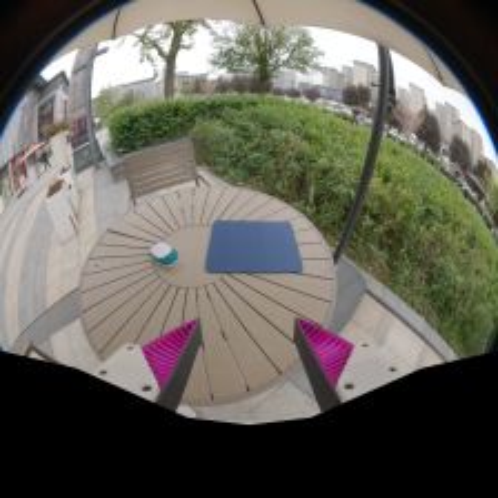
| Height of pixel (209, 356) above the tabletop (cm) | 0.0 |
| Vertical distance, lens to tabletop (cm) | 39.3 |
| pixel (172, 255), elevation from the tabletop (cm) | 2.8 |
